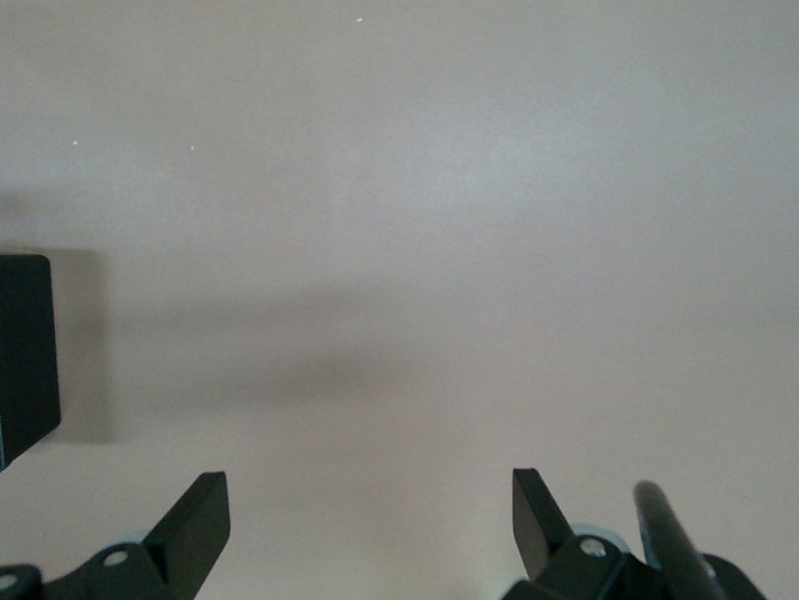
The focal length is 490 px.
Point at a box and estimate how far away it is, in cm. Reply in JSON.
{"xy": [24, 356], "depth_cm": 53.4}
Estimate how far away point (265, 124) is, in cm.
55.5
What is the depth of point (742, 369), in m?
0.60
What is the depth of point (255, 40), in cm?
54.1
